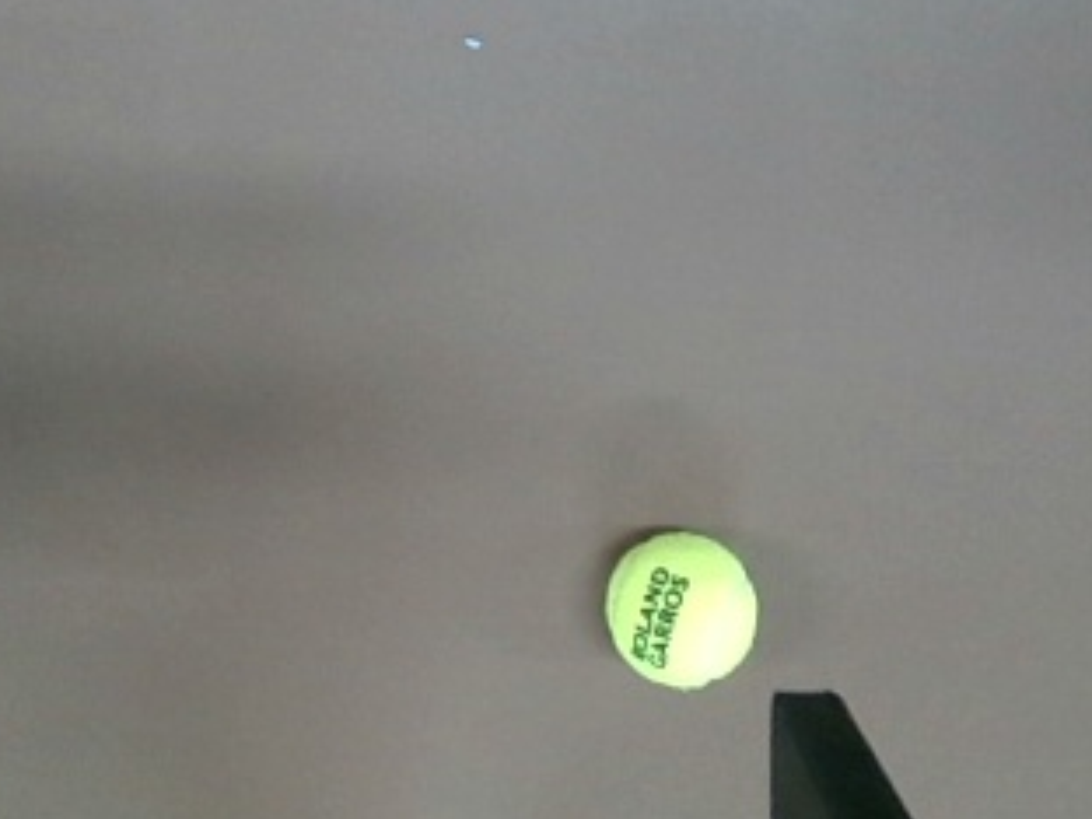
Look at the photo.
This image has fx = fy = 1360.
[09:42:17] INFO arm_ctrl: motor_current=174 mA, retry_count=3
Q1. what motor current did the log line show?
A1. 174 mA

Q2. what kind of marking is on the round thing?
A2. dark printed lettering

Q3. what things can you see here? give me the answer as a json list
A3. ["yellow-green tennis ball", "plain grey surface", "black gripper finger", "tiny pale speck"]

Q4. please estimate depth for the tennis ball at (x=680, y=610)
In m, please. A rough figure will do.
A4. approximately 0.60 m

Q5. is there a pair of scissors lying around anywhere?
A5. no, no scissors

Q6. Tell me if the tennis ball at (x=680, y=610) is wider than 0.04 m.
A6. yes

